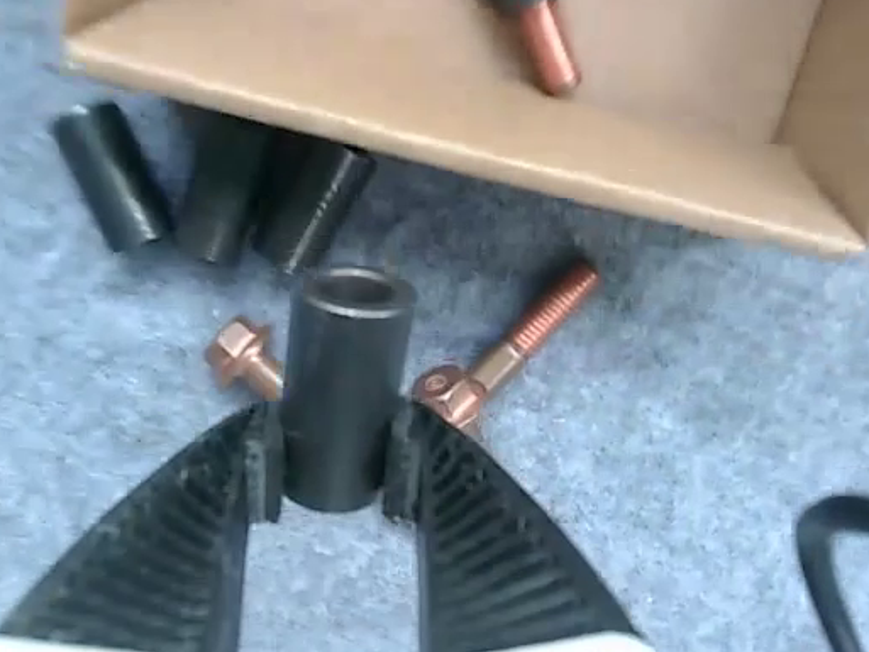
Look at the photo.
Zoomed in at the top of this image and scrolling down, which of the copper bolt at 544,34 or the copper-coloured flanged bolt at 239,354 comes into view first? The copper bolt.
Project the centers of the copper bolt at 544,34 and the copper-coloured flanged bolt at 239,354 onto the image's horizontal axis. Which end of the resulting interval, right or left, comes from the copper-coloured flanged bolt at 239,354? Left.
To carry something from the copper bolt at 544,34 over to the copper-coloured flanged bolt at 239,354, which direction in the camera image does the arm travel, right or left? Left.
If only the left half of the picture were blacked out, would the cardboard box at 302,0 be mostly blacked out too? Yes.
